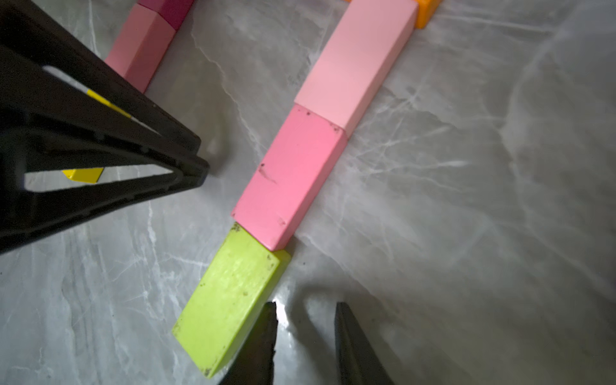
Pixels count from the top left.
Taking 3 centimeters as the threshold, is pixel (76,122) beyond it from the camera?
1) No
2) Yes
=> 2)
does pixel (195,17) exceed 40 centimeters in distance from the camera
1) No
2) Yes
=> 1)
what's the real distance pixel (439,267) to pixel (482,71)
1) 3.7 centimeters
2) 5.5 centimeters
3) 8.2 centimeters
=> 3)
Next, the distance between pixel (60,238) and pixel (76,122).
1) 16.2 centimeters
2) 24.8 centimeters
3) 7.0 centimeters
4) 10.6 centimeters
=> 1)
